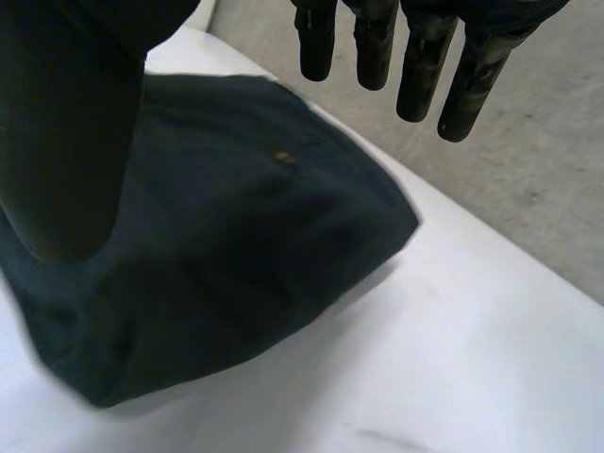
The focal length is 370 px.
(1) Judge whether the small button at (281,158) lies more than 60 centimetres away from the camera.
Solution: No.
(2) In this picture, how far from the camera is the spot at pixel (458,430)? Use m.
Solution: 0.209 metres.
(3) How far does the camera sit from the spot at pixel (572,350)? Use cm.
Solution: 35.9 centimetres.
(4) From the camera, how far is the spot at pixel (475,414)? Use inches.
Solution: 8.9 inches.
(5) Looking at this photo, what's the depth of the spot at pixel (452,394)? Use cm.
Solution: 23.0 centimetres.
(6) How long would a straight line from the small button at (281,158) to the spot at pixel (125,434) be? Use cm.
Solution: 17.3 centimetres.
